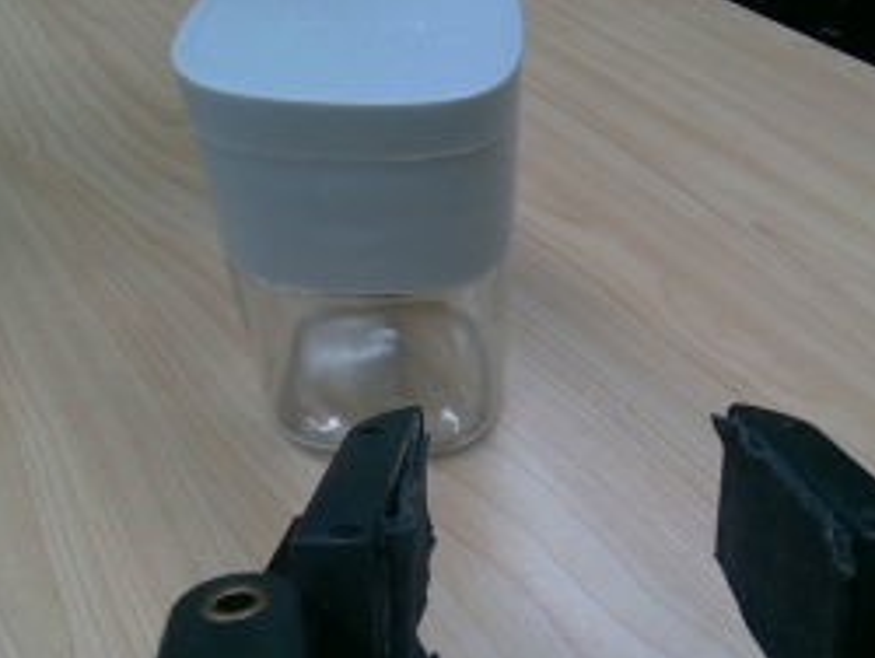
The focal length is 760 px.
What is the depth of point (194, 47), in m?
0.15
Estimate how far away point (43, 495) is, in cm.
21.9
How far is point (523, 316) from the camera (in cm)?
28.0
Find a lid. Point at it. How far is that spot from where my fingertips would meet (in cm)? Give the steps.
Where the fingertips would meet: pixel (569, 456), depth ~ 11.2 cm
Lid: pixel (369, 75), depth ~ 15.1 cm
Forward = object depth - fingertip depth = 15.1 - 11.2 = 3.9 cm
Right of the fingertips ~ -3.7 cm
Down from the fingertips ~ -7.3 cm
Straight-line distance = sqrt(forward**2 + right**2 + down**2) = sqrt(3.9**2 + (-3.7)**2 + (-7.3)**2) = 9.1 cm
